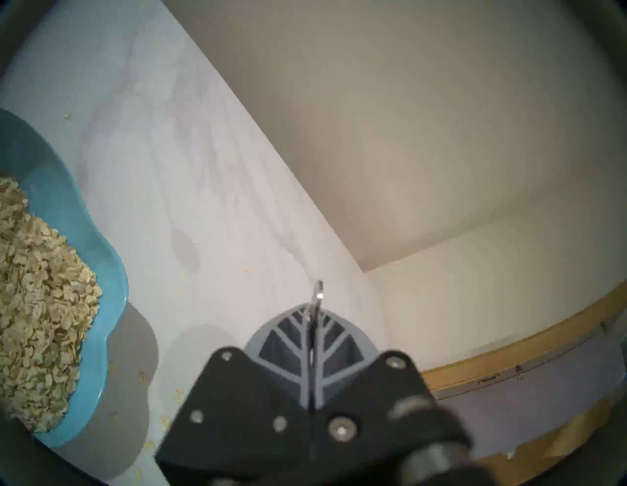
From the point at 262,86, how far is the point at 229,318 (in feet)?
2.473

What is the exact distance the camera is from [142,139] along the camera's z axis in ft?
0.914

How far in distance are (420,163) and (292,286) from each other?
0.768 metres

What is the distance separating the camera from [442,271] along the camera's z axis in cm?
112.6

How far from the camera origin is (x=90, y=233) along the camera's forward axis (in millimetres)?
151

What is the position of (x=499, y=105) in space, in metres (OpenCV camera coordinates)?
(0.687, -0.513, 0.735)

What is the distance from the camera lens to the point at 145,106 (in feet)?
0.982

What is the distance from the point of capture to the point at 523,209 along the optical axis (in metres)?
1.046

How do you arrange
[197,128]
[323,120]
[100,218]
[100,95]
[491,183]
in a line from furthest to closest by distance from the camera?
[491,183] → [323,120] → [197,128] → [100,95] → [100,218]

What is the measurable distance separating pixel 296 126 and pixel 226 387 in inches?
35.11

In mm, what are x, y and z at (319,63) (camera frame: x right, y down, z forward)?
(22, -569, 687)

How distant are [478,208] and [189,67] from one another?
1.256 metres

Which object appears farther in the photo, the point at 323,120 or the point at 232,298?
the point at 323,120

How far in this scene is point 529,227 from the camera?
97.8 cm

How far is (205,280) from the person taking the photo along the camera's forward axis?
11.49 inches

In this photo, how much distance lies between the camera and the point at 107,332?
133 mm

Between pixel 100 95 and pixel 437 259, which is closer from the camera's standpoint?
pixel 100 95

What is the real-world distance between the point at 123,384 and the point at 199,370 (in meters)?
0.081

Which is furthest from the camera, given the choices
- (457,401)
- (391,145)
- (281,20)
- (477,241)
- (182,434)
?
(457,401)

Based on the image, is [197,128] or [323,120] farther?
[323,120]

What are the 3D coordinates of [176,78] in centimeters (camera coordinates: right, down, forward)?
(-25.8, -31.4, 39.3)

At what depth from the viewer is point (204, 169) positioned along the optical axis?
37.7 cm

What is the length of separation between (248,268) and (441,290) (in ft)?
3.302
